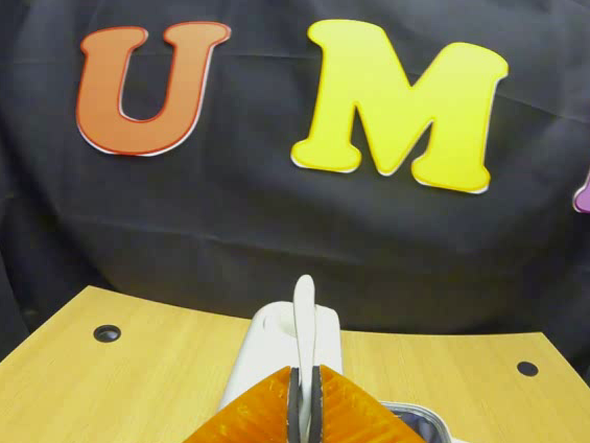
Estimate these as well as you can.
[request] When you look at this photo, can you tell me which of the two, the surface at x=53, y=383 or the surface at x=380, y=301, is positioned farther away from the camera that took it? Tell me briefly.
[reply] Probably the surface at x=380, y=301.
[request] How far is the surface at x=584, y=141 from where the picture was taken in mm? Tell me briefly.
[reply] Roughly 453 mm.
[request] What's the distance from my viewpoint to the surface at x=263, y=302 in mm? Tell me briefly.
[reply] Roughly 611 mm.
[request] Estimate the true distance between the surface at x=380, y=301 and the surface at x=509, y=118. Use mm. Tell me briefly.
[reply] Approximately 454 mm.
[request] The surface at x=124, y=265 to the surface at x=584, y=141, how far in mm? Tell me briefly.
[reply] Roughly 971 mm.
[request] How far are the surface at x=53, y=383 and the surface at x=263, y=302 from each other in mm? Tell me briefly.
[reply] Just about 421 mm.
